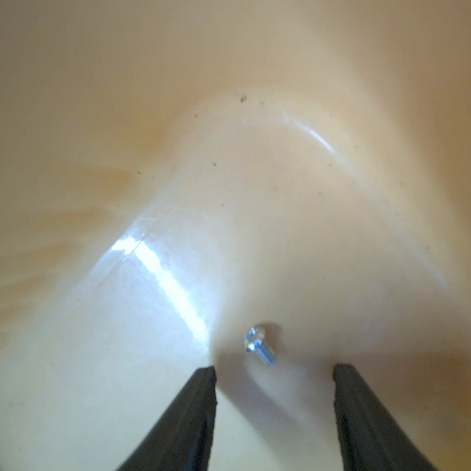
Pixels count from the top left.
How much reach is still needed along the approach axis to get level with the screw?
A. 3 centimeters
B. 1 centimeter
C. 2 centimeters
B.
